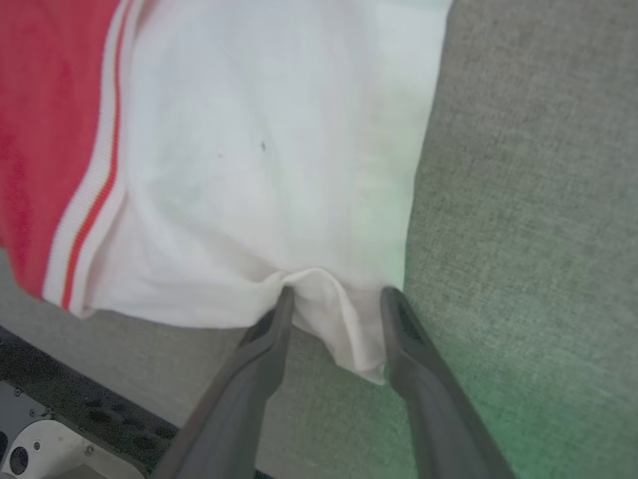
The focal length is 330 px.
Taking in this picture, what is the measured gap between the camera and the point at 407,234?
9.2 centimetres

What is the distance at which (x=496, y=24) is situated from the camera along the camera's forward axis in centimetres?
8.6

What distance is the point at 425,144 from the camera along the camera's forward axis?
0.092 m

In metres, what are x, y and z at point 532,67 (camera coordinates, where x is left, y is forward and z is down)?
(-0.058, 0.086, -0.047)

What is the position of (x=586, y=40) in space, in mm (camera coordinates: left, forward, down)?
(-71, 81, -53)

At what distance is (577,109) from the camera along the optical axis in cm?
8.4

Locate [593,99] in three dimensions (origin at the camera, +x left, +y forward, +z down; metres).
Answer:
(-0.073, 0.083, -0.037)

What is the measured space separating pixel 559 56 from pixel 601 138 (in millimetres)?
24

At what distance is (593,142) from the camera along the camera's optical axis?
0.084 meters

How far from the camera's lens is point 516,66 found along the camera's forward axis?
0.087 metres

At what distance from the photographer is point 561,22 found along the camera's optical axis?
82 mm

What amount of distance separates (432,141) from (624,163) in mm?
50

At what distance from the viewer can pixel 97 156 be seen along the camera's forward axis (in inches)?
4.26

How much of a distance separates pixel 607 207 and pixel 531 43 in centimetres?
4.8

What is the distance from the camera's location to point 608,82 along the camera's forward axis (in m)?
0.081
